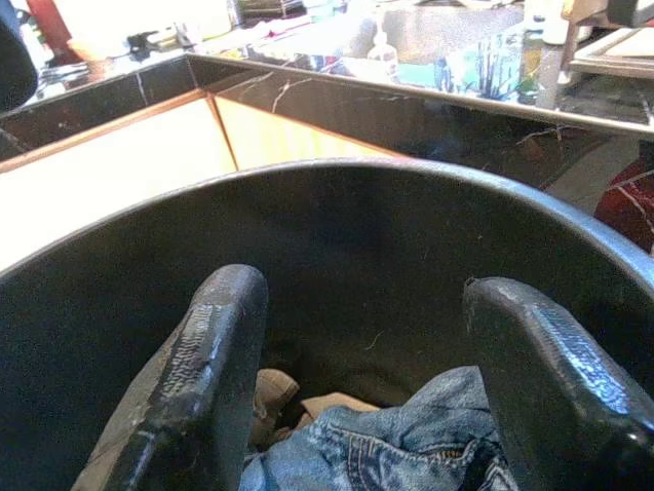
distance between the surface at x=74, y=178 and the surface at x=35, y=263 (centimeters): 112.1
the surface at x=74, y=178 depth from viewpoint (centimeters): 116.3
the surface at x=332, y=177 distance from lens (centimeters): 21.2
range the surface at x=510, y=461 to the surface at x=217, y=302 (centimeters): 6.5
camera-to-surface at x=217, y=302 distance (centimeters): 7.7
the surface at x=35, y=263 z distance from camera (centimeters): 21.0
